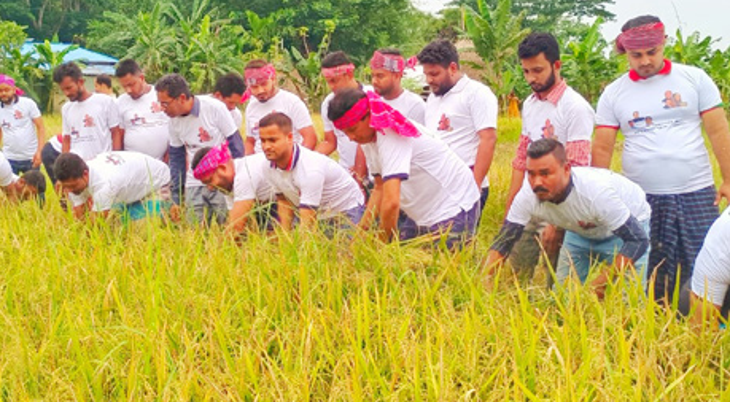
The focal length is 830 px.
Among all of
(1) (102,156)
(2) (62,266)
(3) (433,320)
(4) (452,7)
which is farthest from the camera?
(4) (452,7)

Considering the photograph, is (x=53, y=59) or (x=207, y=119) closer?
(x=207, y=119)

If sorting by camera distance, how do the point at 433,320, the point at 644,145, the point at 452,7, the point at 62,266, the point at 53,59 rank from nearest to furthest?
the point at 433,320 < the point at 62,266 < the point at 644,145 < the point at 53,59 < the point at 452,7

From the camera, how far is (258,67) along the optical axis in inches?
209

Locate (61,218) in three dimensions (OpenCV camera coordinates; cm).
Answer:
(-147, 9, 396)

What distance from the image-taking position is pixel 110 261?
3055 millimetres

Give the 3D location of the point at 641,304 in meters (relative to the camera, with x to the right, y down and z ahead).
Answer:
(0.84, 0.31, 2.62)

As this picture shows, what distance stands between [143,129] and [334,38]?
62.5ft

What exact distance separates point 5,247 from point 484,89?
2.53 metres

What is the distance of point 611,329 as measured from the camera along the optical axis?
2.53 metres

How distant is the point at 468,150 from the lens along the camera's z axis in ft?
14.8

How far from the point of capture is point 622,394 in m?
2.10

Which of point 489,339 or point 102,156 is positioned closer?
point 489,339

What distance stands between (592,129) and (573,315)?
1719mm

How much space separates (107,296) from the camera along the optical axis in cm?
267

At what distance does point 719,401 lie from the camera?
6.85 feet

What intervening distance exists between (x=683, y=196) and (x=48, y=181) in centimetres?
320

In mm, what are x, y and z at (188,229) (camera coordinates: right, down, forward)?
(-763, 124, 3561)

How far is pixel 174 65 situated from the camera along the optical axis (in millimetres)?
19314

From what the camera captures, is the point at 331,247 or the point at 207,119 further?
the point at 207,119

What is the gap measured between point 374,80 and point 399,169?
1.35 m

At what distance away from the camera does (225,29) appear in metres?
20.5

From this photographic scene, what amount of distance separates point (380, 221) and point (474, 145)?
1.22 m
